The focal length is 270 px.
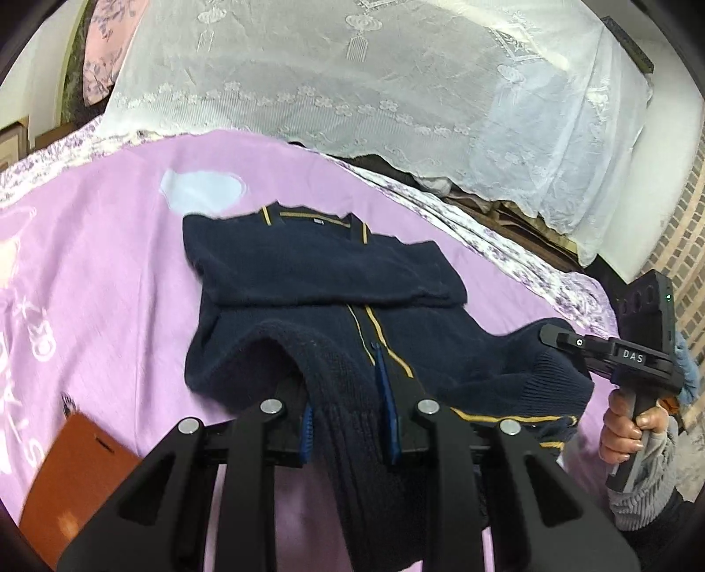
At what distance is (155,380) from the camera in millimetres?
149

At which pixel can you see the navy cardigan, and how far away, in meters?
(317, 273), 0.276 meters

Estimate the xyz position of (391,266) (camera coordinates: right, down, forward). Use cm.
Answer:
(5.5, -2.9, 35.3)

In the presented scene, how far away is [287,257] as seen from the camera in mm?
274

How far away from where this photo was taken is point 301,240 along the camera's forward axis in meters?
0.312

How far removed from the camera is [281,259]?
0.882ft

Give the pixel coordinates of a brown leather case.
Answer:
(75, 475)

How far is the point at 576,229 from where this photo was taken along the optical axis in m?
0.734

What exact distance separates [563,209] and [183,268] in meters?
1.034

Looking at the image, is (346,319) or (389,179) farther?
(389,179)

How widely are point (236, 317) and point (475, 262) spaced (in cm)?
46.3

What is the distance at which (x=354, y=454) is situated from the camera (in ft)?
0.250

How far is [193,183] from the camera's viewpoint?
367mm

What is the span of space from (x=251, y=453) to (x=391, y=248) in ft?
1.259

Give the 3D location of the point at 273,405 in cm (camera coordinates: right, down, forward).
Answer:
(-2.4, 3.7, 7.7)

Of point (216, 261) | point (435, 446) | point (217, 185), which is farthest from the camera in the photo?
point (217, 185)

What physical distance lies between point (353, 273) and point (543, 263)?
0.669 metres

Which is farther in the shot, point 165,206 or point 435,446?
point 165,206

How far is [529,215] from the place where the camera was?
2.303 feet

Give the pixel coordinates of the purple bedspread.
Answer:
(110,282)
